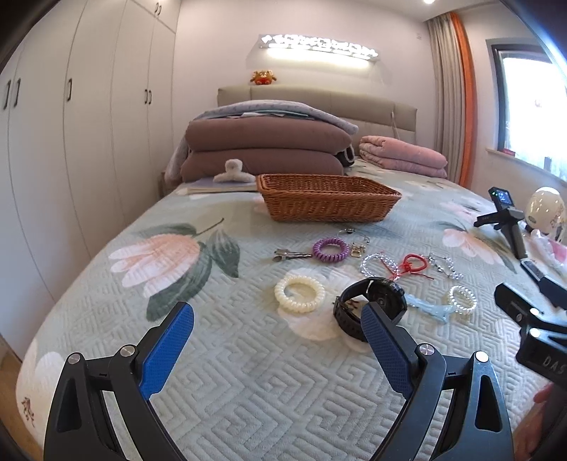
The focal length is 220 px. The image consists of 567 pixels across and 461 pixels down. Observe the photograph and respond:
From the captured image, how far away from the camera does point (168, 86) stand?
4.819 ft

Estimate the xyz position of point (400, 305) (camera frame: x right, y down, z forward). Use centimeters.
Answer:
(11.8, 6.1, 18.3)

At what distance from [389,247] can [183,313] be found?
32.6cm

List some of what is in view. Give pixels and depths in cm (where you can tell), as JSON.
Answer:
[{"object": "purple coil tie", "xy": [330, 249]}, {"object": "black watch", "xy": [387, 294], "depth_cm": 19.3}, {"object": "red cord", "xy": [411, 264]}, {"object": "cream coil tie", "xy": [299, 293]}, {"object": "wicker basket", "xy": [328, 202], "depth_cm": 37.7}]

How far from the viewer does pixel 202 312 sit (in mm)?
207

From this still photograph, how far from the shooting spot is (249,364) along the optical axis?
6.22 inches

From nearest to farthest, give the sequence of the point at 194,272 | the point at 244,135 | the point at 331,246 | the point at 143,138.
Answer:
1. the point at 194,272
2. the point at 331,246
3. the point at 244,135
4. the point at 143,138

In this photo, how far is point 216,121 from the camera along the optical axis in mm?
689

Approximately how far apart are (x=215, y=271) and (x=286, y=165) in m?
0.587

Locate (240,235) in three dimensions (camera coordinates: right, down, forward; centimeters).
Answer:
(-6.4, -1.2, 35.8)

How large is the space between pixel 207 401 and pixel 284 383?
0.061 meters

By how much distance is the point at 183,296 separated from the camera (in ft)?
0.743

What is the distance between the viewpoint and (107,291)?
216mm

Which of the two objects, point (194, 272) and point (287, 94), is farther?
point (287, 94)

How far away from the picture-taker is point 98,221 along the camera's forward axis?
92.1cm

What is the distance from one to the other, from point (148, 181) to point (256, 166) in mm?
1208

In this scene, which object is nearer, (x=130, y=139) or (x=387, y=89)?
(x=130, y=139)

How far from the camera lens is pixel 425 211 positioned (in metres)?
0.509
